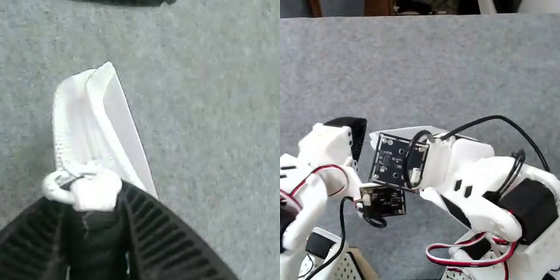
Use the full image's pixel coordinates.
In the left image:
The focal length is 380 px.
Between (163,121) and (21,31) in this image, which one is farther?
(163,121)

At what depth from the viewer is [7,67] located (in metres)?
0.31

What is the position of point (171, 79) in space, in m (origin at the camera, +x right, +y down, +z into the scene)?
(0.033, -0.063, 0.393)

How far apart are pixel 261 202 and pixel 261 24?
8.44 inches

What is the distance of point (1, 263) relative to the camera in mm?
89

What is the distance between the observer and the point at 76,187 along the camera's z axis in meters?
0.12

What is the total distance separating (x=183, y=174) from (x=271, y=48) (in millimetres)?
206

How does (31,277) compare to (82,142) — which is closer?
(31,277)

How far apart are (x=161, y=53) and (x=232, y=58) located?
9.7 centimetres

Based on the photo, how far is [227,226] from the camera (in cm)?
41.2

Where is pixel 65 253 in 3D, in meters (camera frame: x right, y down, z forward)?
(-0.021, 0.031, 0.104)

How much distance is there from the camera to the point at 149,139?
1.219 ft

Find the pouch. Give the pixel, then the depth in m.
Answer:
[101, 121], 0.138 m

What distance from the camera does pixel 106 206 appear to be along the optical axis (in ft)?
0.37

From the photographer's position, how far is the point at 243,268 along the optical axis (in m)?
0.42

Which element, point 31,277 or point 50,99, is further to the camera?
point 50,99

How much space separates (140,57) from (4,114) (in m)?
0.14

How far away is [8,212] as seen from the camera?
0.985 ft
